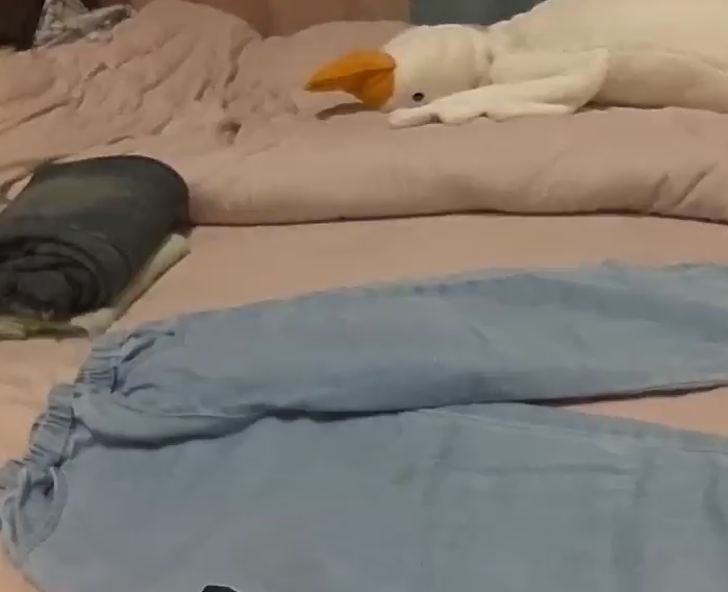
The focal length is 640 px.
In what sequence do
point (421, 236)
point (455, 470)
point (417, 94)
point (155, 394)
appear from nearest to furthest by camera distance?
point (455, 470) < point (155, 394) < point (421, 236) < point (417, 94)

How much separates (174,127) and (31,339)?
42.5 centimetres

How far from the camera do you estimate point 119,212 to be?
63.5 cm

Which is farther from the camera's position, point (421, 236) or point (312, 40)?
point (312, 40)

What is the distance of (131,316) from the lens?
0.61 metres

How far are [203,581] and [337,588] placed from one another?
7.8 cm

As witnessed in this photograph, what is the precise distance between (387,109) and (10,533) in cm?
71.1

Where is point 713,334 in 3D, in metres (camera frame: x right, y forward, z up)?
(0.251, 0.417, -0.023)

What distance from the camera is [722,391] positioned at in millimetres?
373

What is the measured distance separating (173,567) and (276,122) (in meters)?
0.69

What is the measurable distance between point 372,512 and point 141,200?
1.510 feet

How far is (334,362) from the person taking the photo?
0.46 m

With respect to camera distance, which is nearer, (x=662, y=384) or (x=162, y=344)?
(x=662, y=384)

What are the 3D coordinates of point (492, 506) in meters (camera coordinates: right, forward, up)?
(0.067, 0.330, -0.113)

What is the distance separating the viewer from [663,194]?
1.917 feet

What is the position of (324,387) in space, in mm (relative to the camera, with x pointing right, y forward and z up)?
(-27, 424, -59)

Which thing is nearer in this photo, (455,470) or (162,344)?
(455,470)

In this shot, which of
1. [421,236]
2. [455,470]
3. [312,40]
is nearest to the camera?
[455,470]

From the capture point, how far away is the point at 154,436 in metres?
0.43

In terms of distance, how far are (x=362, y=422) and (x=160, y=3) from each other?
51.58 inches

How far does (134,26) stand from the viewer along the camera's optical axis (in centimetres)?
122.9

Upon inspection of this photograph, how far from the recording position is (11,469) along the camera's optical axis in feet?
1.37

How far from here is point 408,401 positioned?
1.337 feet
